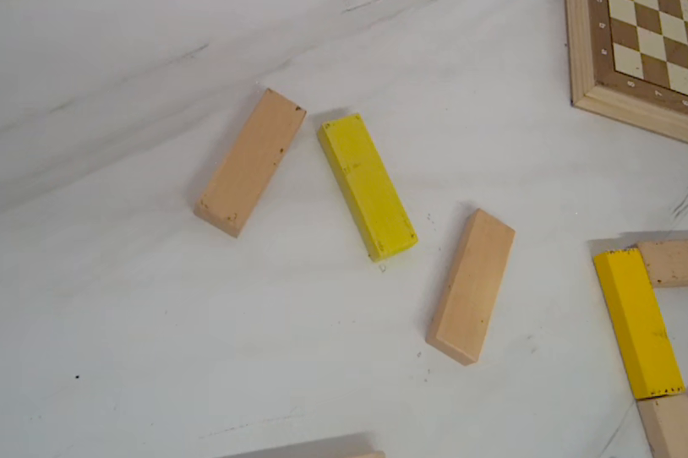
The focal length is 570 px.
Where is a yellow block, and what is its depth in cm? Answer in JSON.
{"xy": [346, 144], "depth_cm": 36.3}
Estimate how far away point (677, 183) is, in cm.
45.2
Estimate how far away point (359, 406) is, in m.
0.316
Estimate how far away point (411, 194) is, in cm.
37.8
